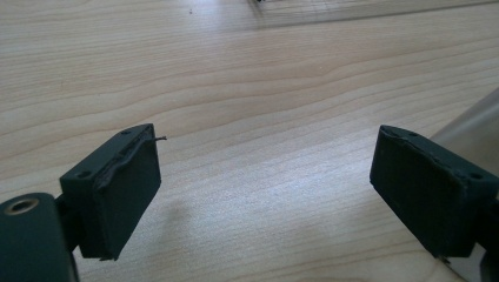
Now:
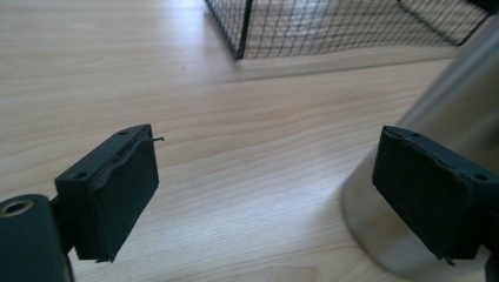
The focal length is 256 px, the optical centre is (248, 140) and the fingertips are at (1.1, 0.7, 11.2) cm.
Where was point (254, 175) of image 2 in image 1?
[284, 151]
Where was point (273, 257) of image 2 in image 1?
[312, 264]
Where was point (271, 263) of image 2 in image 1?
[309, 273]
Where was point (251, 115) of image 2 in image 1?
[278, 72]
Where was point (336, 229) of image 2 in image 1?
[395, 226]
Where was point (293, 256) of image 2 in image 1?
[339, 263]
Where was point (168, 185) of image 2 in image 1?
[171, 162]
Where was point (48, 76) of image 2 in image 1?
[20, 23]
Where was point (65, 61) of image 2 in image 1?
[42, 5]
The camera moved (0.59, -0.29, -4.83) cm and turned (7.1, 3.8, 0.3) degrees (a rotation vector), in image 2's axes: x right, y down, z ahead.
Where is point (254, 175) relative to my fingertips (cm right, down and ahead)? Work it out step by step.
Same point in image 1: (284, 151)
Lens distortion: small
Corrected for the turn = (284, 151) rotated by (-7.1, -3.8, -0.3) degrees = (267, 183)
Parallax in x = 267 - 254 = 13 px
Pixels from centre = 267 - 248 = 19 px
Depth = (focal length * move right - pixels from centre * move ahead) / parallax = (256 * 0.59 - 19 * (-4.83)) / 13 = (151.04 - (-91.77)) / 13 = 242.81 / 13 = 18.7 cm
Right of the camera = (x - centre x) * depth / focal length = (254 - 248) * 18.7 / 256 = 0.4 cm
Down from the camera = (y - centre y) * depth / focal length = (175 - 140) * 18.7 / 256 = 2.6 cm
From the fingertips = (right, down, depth) - fingertips = (0.4, 2.6, 18.7) - (1.1, 0.7, 11.2) = (-0.7, 1.9, 7.5) cm
Would the fingertips close on that exact spot? no
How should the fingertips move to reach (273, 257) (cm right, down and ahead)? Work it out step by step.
Same point in image 1: (312, 264)
Lens distortion: small
Corrected for the turn = (312, 264) rotated by (-7.1, -3.8, -0.3) degrees = (299, 303)
Parallax in y = 303 - 257 = 46 px
Pixels from centre = 303 - 140 = 163 px
Depth = (focal length * move down - pixels from centre * move ahead) / parallax = (256 * (-0.29) - 163 * (-4.83)) / 46 = (-74.24 - (-787.29)) / 46 = 713.05 / 46 = 15.5 cm
Right of the camera = (x - centre x) * depth / focal length = (273 - 248) * 15.5 / 256 = 1.5 cm
Down from the camera = (y - centre y) * depth / focal length = (257 - 140) * 15.5 / 256 = 7.1 cm
From the fingertips = (right, down, depth) - fingertips = (1.5, 7.1, 15.5) - (1.1, 0.7, 11.2) = (0.4, 6.4, 4.3) cm
Would the fingertips close on that exact spot? no
